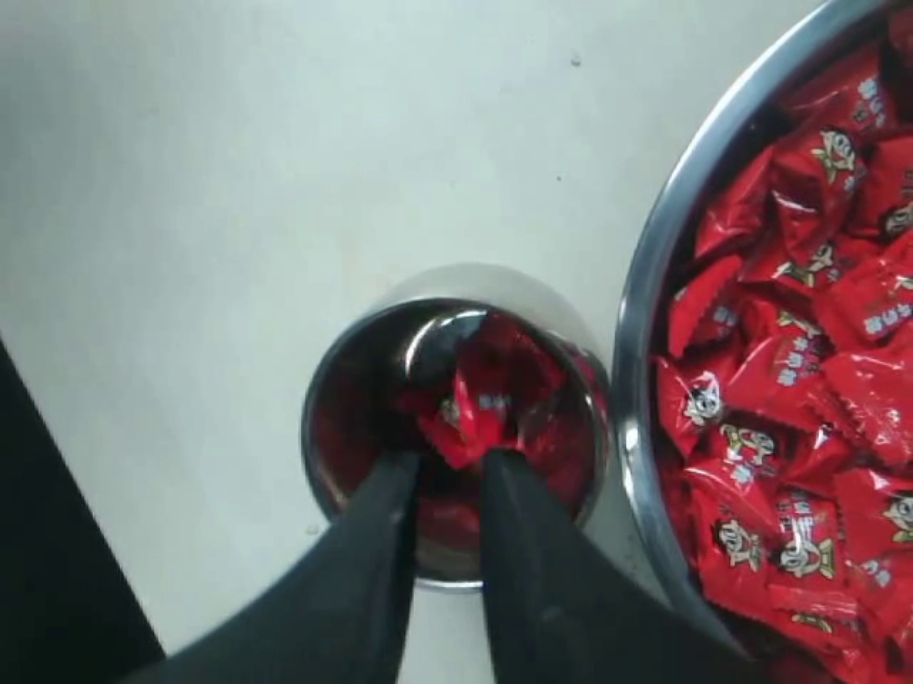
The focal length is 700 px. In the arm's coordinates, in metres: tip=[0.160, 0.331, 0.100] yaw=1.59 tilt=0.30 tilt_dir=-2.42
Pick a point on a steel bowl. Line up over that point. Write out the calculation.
Steel bowl: at (736, 128)
Going straight down, the gripper lands at: (503, 388)
Gap right in the picture ≈ 0.056 m
Gap up in the picture ≈ 0.071 m
Picture right, in the arm's axes = (cos(yaw), sin(yaw)) = (cos(1.59), sin(1.59)) = (-0.019, 1.000)
Picture up, in the arm's axes = (-sin(yaw), cos(yaw)) = (-1.000, -0.019)
Move = gap right × picture right + gap up × picture up = 0.056 × (-0.019, 1.000) + 0.071 × (-1.000, -0.019) = (-0.072, 0.055) m
Goal = tip + move = (0.160, 0.331) + (-0.072, 0.055) = (0.088, 0.386) m
Distance to move = √((-0.072)² + 0.055²) = 0.091 m
Lined up before the move (within 0.02 m)? 0.091 ≥ 0.02, so no
